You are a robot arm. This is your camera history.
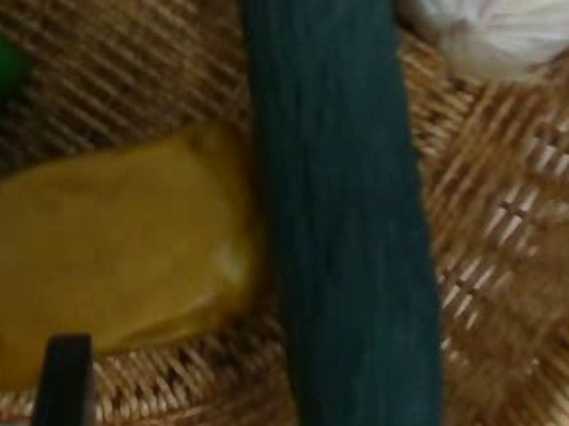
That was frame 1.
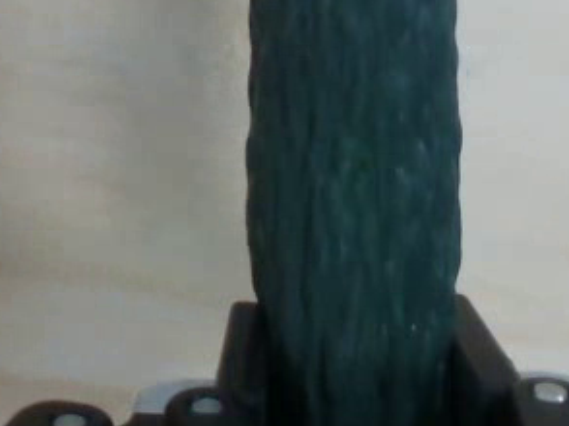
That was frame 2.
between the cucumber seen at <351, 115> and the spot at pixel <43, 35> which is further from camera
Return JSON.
{"answer": "spot at pixel <43, 35>"}
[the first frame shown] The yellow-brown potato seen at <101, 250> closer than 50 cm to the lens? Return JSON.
{"answer": true}
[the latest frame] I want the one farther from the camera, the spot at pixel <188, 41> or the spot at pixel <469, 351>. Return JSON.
{"answer": "spot at pixel <188, 41>"}
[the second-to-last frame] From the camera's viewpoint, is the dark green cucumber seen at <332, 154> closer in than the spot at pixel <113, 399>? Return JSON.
{"answer": true}
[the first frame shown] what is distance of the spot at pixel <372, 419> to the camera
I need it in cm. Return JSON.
{"answer_cm": 24.8}
